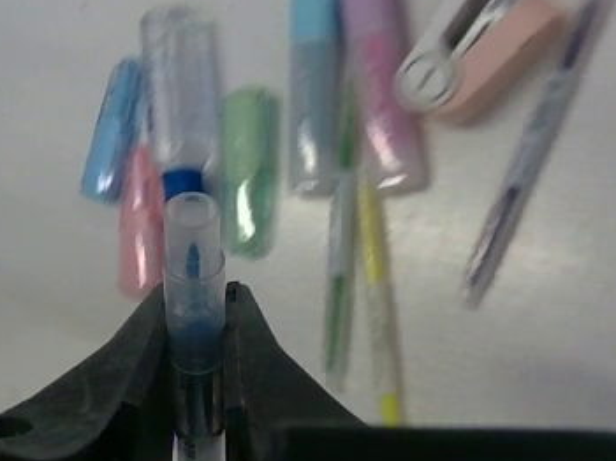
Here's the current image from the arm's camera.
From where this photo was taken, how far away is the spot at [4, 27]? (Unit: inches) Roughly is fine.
It's 18 in away.
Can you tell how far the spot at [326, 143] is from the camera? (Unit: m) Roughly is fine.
Roughly 0.33 m.
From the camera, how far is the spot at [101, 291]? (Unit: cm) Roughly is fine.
40 cm or so.
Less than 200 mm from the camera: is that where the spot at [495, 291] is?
No
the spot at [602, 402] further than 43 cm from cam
No
